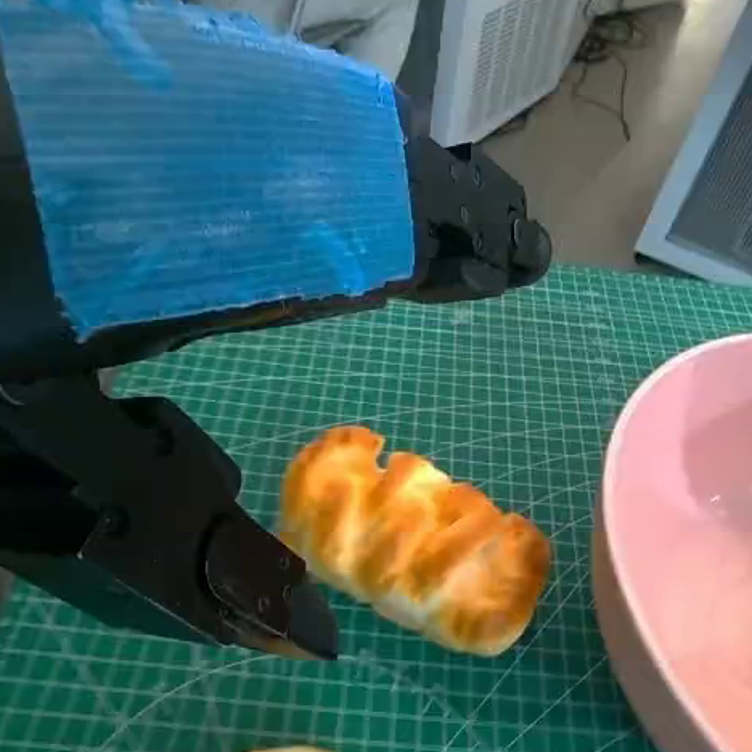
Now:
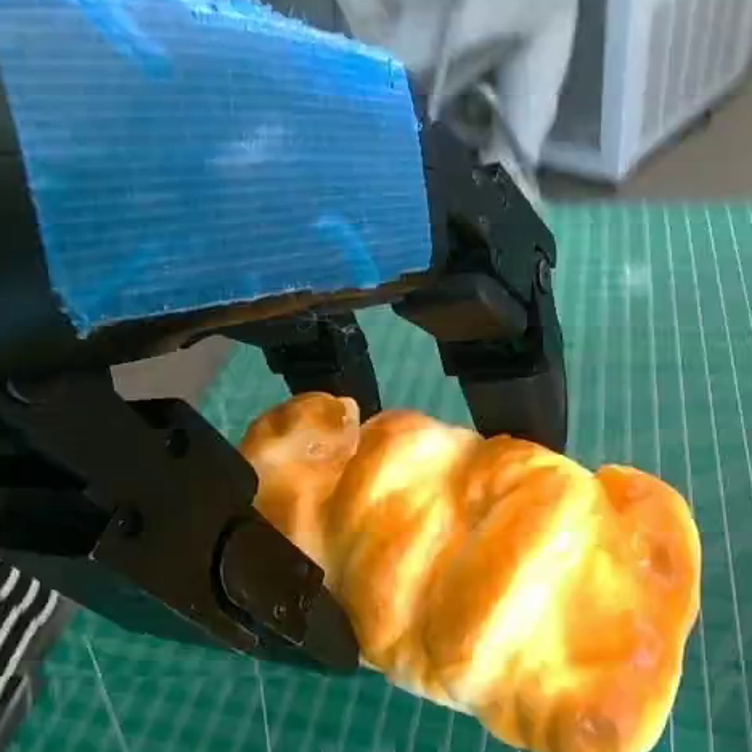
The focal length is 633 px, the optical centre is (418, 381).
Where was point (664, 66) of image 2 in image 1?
[490, 72]
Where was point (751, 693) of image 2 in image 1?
hidden
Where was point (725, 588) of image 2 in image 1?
hidden
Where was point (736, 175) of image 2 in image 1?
[542, 179]
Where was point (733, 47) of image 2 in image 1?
[548, 62]
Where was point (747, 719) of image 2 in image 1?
hidden
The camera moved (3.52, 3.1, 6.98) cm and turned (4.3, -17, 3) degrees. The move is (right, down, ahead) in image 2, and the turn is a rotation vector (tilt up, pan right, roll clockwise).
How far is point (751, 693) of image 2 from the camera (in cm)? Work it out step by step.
In image 1: hidden, so can't triangulate
Depth ≈ 16.2 cm
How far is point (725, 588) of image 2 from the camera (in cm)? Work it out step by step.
In image 1: hidden, so can't triangulate
Depth ≈ 18.2 cm
